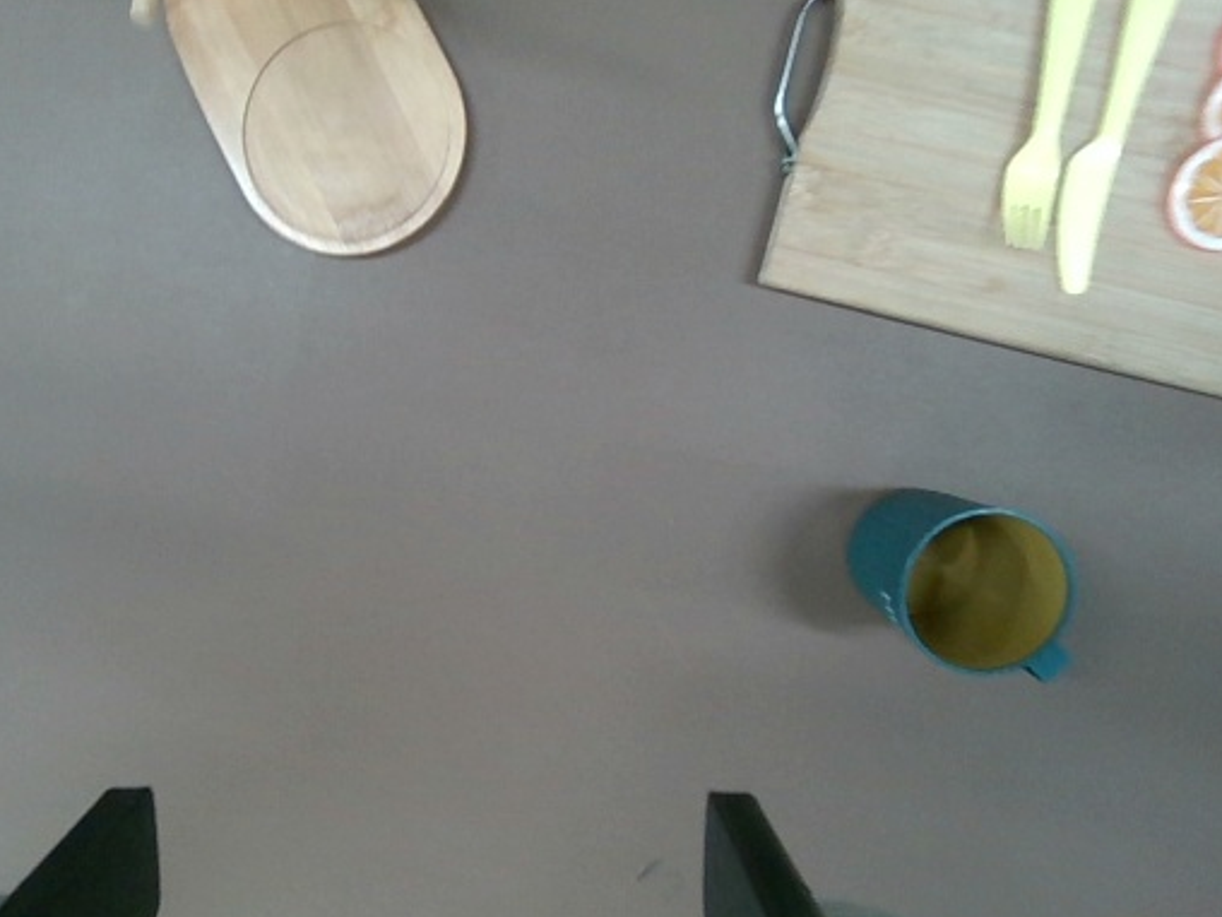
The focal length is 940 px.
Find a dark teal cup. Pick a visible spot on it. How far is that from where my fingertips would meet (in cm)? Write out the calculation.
Where the fingertips would meet: pixel (430, 844), depth: about 16.4 cm
Dark teal cup: pixel (970, 576), depth: about 52.3 cm
Forward = object depth - fingertip depth = 52.3 - 16.4 = 35.9 cm
Right of the fingertips: about 28.2 cm
Down from the fingertips: about -1.5 cm
Total distance = sqrt(forward^2 + right^2 + down^2) = sqrt(35.9^2 + 28.2^2 + (-1.5)^2) = 45.7 cm
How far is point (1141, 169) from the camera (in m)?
0.49
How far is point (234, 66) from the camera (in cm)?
52.9
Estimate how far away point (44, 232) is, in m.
0.56
